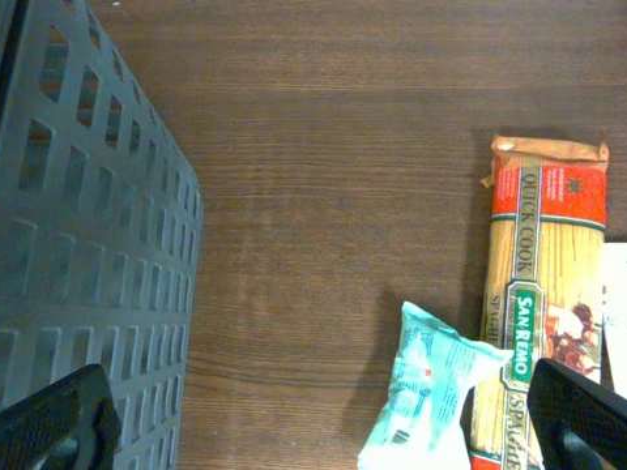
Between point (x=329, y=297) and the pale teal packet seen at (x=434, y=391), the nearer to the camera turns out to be the pale teal packet seen at (x=434, y=391).
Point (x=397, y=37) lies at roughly 16.2 inches from the camera.
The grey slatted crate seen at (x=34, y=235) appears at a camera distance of 5.9 inches.
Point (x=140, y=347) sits 10.1 inches from the camera.
